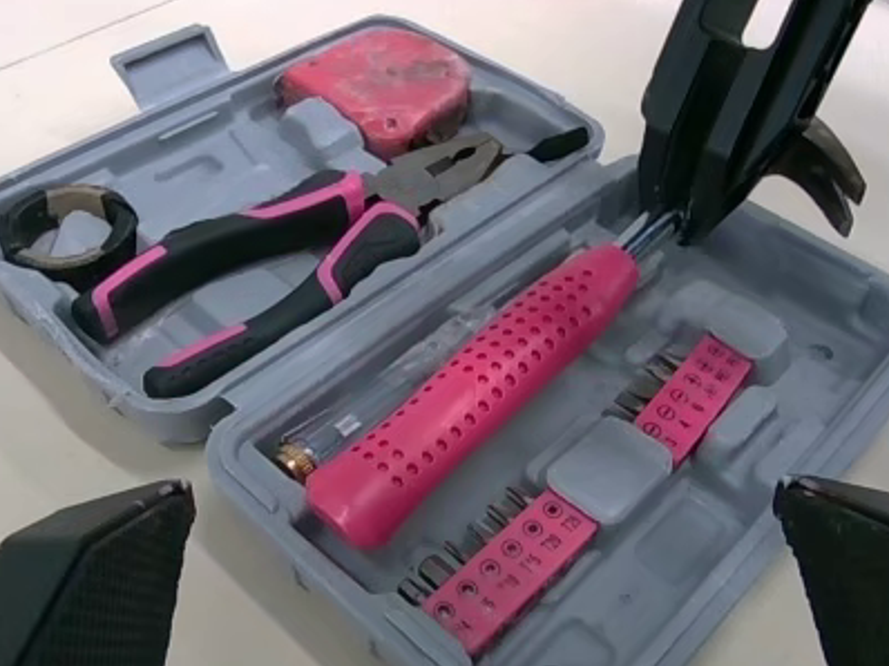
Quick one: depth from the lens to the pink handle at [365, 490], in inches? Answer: Around 7.7 in.
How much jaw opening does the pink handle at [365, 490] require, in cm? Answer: 2.1 cm
